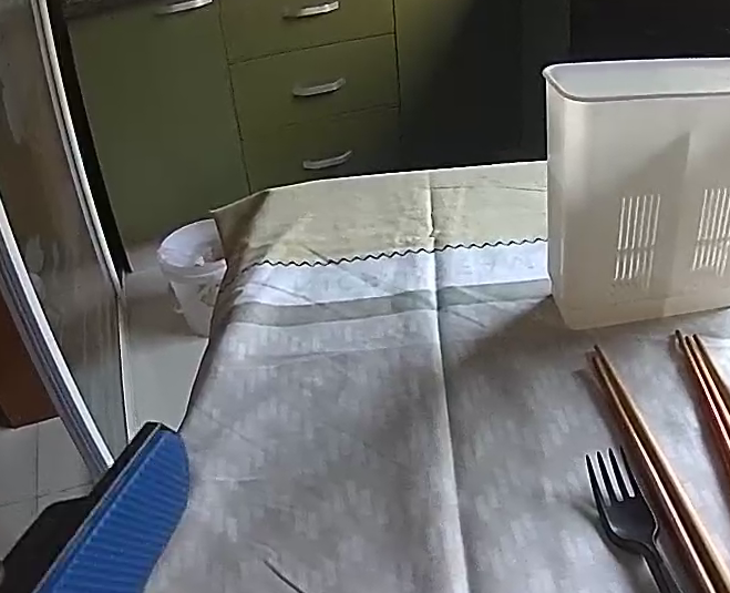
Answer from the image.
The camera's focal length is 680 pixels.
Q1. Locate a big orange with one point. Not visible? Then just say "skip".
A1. skip

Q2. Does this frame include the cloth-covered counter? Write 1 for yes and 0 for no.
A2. 1

